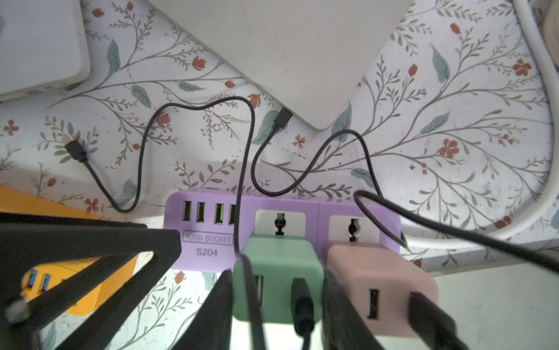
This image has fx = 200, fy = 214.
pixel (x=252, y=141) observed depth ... 16 centimetres.
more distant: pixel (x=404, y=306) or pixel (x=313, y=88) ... Pixel (x=313, y=88).
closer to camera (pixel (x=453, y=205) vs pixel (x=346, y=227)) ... Pixel (x=346, y=227).
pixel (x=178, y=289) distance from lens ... 16 centimetres.
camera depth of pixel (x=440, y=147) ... 16 centimetres.
